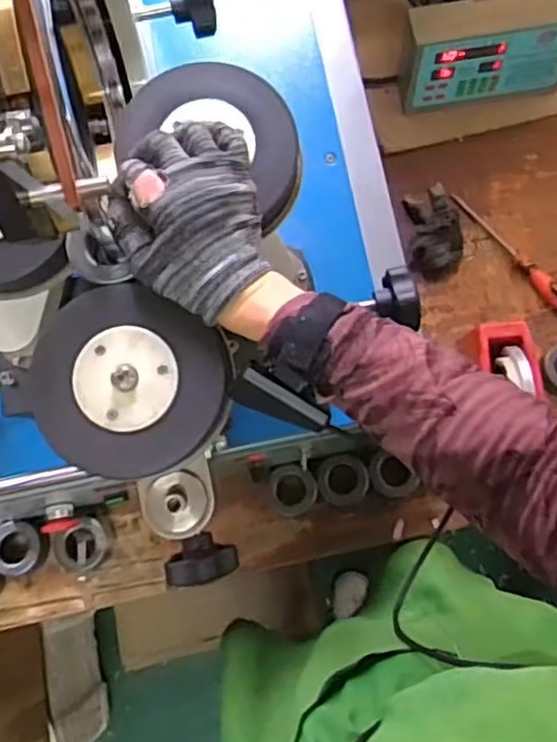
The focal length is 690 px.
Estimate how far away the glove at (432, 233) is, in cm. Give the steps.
Endpoints: (430, 187), (440, 281)
Actual size ≈ 12.5 cm
Size in the image = √((440 − 430)² + (281 − 187)²) = 95 px
Depth = focal length × actual size / size in the image = 690 × 12.5 / 95 = 90.8 cm
